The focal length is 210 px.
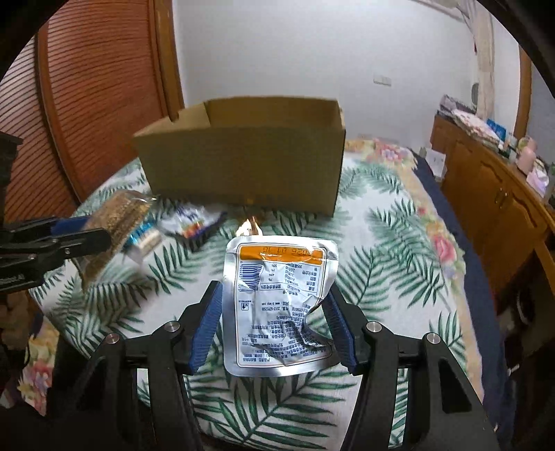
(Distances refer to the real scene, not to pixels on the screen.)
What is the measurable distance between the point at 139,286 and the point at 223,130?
0.21 m

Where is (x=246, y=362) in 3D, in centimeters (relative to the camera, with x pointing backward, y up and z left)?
(-9.8, -7.1, 1.4)

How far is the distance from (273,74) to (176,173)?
6.100 ft

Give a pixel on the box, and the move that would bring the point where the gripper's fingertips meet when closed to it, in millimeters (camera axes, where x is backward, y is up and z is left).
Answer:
(242,166), offset (-130, 116, 38)

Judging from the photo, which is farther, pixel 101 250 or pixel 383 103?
pixel 383 103

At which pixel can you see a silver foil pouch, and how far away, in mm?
[277,305], 105 mm

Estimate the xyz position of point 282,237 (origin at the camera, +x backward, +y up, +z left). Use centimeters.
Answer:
(-12.7, -0.5, -0.6)

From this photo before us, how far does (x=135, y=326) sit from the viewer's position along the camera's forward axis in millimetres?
173

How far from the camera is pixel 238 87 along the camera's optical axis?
67.66 inches

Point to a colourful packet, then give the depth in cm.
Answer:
(194, 222), 26.4 cm

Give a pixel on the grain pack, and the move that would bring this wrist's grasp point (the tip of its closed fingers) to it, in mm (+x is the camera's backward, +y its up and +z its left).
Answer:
[117, 222], offset (-12, 43, 127)

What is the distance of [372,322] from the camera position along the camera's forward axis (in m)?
0.07

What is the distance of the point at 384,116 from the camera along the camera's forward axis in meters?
1.61

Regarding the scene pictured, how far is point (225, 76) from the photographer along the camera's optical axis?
5.400ft

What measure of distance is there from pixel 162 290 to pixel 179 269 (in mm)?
32

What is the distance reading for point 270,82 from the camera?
1.64 m

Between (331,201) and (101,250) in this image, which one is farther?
(331,201)

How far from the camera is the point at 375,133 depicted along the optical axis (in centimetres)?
175.4

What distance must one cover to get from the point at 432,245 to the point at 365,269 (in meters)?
0.12

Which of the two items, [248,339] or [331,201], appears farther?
[331,201]

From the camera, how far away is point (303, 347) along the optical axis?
0.323ft
